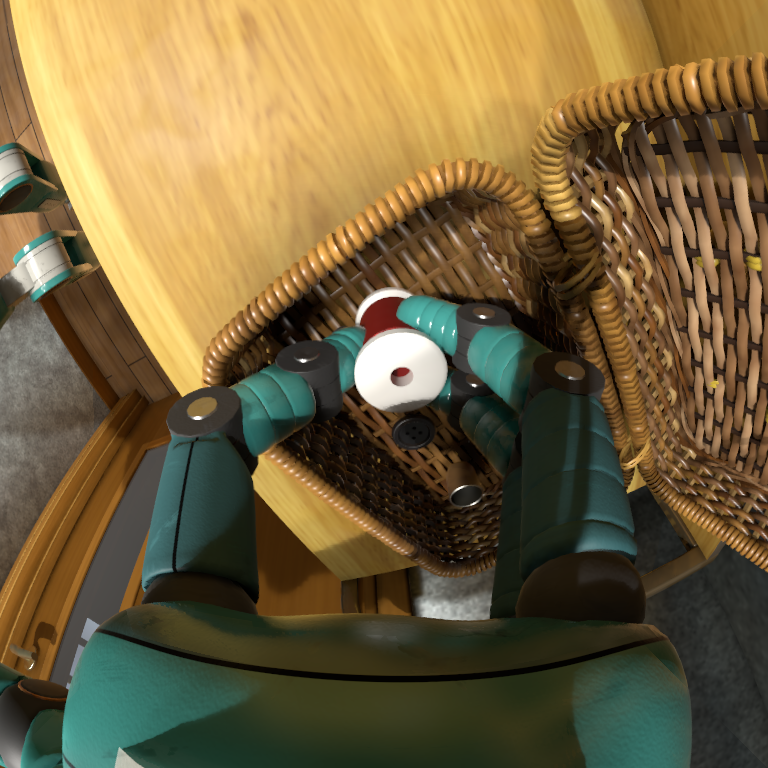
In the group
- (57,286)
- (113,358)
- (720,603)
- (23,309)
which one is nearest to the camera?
(720,603)

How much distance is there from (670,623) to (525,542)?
0.284m

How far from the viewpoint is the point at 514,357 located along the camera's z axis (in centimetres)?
8.4

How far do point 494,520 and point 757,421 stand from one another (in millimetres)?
147

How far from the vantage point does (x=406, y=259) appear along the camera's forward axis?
134mm

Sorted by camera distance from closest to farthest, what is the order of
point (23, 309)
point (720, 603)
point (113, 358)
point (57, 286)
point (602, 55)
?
point (602, 55) → point (720, 603) → point (57, 286) → point (23, 309) → point (113, 358)

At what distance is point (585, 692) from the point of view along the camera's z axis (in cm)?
2.2

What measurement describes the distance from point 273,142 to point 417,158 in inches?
2.06

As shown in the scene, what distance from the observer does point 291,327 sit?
5.69 inches

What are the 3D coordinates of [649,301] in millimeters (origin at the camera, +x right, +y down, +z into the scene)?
(89, -28, 100)

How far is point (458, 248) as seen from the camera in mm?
131

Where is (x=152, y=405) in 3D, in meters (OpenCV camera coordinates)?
(-0.783, 0.073, 1.084)

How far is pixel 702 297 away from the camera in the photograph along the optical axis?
0.083 metres

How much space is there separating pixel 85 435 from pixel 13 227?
0.765 m

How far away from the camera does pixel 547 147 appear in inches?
2.57

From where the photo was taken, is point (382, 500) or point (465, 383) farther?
point (382, 500)

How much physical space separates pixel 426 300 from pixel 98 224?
0.467 feet

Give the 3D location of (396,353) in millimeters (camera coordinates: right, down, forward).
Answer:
(4, -9, 105)

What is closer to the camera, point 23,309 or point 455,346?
point 455,346

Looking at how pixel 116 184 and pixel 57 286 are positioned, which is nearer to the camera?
pixel 116 184

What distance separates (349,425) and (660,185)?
0.157 meters

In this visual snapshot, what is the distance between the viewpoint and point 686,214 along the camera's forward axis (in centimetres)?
6.9

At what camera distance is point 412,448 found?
0.588ft
